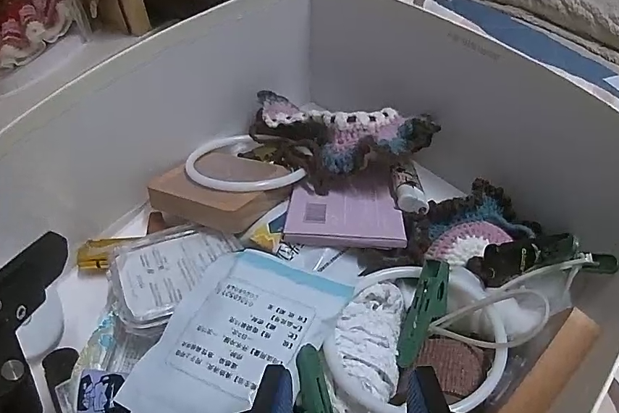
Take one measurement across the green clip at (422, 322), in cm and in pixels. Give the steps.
Actual size ≈ 5.3 cm
Opposite edges: (406, 368), (444, 261)
Size in pixels = √((444 − 406)² + (368 − 261)²) = 114 px
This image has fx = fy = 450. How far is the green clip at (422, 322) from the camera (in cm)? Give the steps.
Distance = focal length × actual size ÷ size in pixels = 450 × 5.3 ÷ 114 = 20.9 cm
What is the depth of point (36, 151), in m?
0.186
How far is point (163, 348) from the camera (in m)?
0.175
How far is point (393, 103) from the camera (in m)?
0.289
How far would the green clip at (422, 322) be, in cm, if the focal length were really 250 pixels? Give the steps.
Distance = focal length × actual size ÷ size in pixels = 250 × 5.3 ÷ 114 = 11.6 cm
